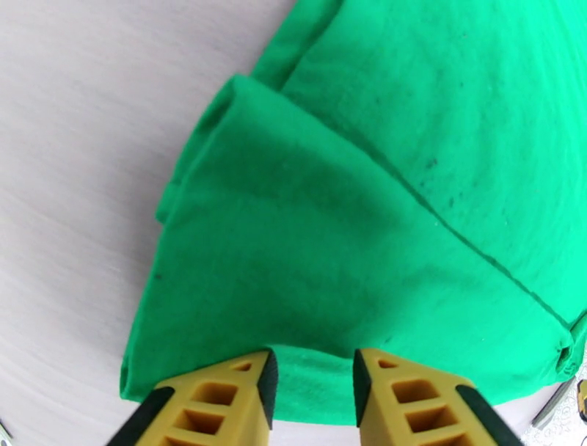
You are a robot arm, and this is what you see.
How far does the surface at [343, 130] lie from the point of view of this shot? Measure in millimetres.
74 millimetres.
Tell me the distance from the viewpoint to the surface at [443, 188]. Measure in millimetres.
90 millimetres.
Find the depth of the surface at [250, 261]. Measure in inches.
2.9 inches.
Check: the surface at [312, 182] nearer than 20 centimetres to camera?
Yes.
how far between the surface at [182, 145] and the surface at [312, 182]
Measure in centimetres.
3.2 centimetres.
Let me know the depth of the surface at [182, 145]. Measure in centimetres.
6.8 centimetres.
